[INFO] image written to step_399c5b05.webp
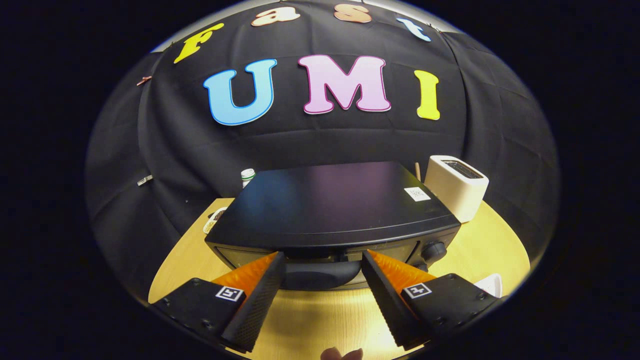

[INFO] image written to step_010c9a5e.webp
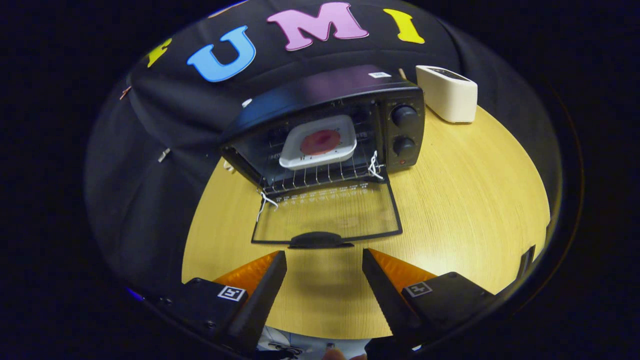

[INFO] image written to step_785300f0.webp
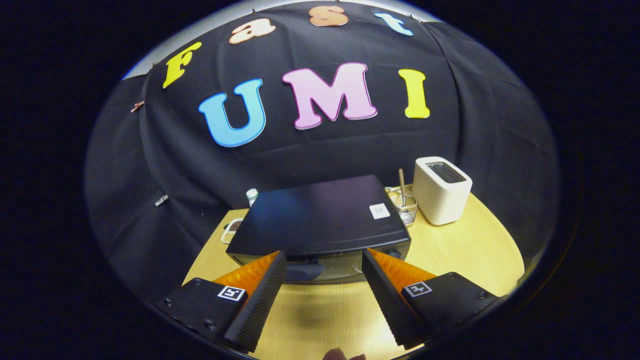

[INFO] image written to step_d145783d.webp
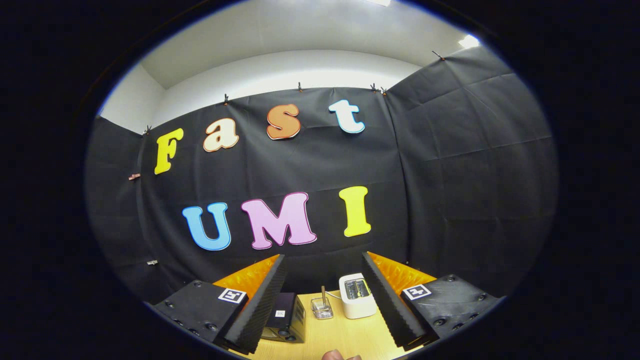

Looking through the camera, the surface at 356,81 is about 1123 mm away.
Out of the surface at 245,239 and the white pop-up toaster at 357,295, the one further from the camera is the surface at 245,239.
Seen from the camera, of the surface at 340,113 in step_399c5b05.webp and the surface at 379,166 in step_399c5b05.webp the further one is the surface at 340,113 in step_399c5b05.webp.
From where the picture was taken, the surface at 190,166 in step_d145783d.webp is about 766 mm away.
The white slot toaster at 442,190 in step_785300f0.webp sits 343 mm from the camera.
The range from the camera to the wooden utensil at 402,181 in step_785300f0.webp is 512 mm.
